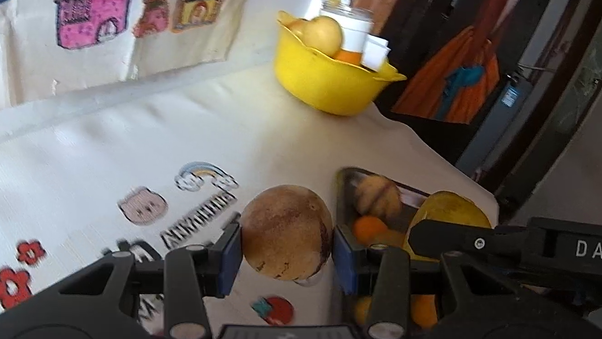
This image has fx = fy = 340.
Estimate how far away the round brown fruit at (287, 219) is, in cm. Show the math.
Real size ≈ 4.2 cm
Edge pixels: (287, 184), (287, 280)
Apparent size = 280 - 184 = 96 px
Distance = focal length · real size / apparent size = 340 · 4.2 / 96 = 14.9 cm
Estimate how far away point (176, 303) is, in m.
0.070
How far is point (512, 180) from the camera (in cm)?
200.8
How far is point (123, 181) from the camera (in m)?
0.254
